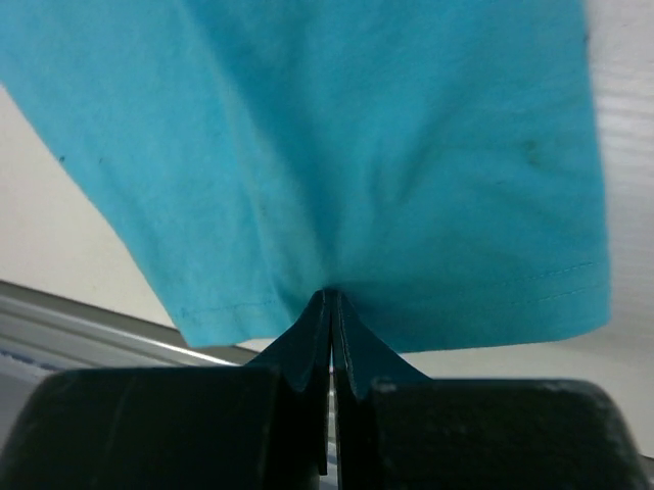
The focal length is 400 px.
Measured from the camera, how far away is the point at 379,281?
141mm

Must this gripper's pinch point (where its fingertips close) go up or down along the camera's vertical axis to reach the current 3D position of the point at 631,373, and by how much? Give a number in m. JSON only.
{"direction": "down", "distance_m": 0.025}

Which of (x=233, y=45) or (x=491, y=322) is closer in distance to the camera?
(x=233, y=45)

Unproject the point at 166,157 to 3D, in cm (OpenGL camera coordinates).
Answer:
(-6.2, 3.4, -14.6)

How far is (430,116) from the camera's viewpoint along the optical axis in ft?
0.358

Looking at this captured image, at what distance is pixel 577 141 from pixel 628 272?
1.84 inches

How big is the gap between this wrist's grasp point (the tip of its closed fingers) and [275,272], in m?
0.024

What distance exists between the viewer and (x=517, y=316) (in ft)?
0.445

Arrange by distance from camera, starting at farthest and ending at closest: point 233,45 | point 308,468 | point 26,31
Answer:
point 26,31 > point 233,45 > point 308,468

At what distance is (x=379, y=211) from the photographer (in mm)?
130

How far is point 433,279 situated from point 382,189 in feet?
0.116

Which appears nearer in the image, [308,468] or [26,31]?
[308,468]

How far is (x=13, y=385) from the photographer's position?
31.8cm

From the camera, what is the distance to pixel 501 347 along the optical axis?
0.152 metres

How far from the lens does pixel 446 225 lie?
0.409 ft

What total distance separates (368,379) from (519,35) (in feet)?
0.279

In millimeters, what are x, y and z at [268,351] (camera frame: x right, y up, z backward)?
(-15, -23, -90)

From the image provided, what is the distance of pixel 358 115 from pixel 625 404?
144 mm

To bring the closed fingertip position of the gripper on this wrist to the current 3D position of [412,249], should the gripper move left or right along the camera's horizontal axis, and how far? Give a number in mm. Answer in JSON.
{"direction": "right", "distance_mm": 27}

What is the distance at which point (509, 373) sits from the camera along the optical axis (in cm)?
15.7

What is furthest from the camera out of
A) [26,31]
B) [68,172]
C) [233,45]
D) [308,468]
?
[68,172]

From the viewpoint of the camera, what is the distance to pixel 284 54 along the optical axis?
11.1cm

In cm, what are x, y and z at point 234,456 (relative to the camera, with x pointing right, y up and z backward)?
(-0.7, -1.5, -3.0)

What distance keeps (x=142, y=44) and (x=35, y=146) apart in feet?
0.259

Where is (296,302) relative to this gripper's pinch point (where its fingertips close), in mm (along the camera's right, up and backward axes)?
(-13, -2, -7)

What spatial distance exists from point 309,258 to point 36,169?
0.131 m

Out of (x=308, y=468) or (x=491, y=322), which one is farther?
(x=491, y=322)
